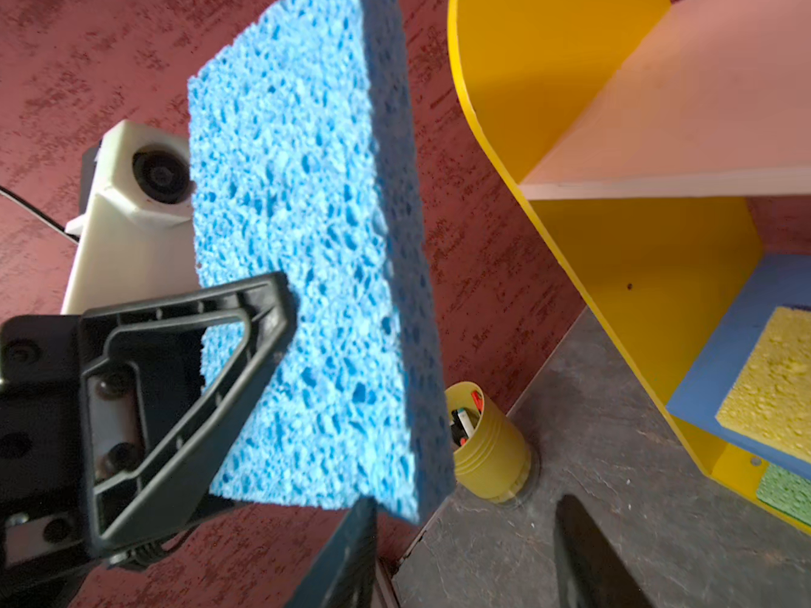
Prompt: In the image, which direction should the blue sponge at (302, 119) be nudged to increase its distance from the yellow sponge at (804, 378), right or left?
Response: left

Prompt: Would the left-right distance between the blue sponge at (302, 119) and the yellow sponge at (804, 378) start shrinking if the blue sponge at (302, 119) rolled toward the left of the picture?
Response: no

